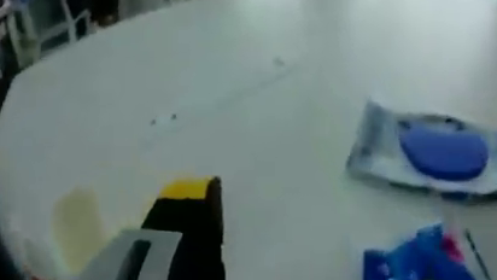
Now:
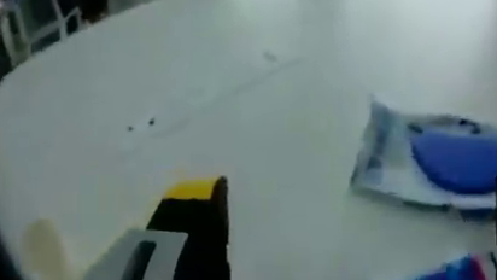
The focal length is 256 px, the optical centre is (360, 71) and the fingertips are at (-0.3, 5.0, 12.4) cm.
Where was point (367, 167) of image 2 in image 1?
[360, 155]
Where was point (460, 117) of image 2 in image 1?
[446, 116]
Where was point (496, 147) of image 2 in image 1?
[477, 142]
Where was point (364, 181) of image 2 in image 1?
[358, 165]
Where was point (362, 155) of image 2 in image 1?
[356, 145]
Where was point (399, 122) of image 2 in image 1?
[391, 119]
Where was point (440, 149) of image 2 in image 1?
[426, 142]
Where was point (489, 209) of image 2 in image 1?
[467, 193]
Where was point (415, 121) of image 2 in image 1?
[405, 118]
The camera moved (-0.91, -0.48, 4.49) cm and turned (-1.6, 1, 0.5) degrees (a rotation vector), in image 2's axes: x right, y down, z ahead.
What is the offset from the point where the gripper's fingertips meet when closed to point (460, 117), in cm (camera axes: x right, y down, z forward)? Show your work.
In image 1: (446, 116)
Lens distortion: too large to triangulate
Depth by eye ≈ 29.0 cm
Right of the camera ≈ 12.1 cm
Down from the camera ≈ 5.5 cm
Offset = (right, down, depth) − fingertips = (12.1, 5.5, 29.0) − (-0.3, 5.0, 12.4) = (12.4, 0.5, 16.6) cm
Between the fingers? no
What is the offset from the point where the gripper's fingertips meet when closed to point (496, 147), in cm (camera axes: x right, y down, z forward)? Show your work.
In image 1: (477, 142)
Lens distortion: too large to triangulate
Depth by eye ≈ 24.4 cm
Right of the camera ≈ 15.0 cm
Down from the camera ≈ 8.3 cm
Offset = (right, down, depth) − fingertips = (15.0, 8.3, 24.4) − (-0.3, 5.0, 12.4) = (15.3, 3.3, 12.0) cm
Between the fingers? no
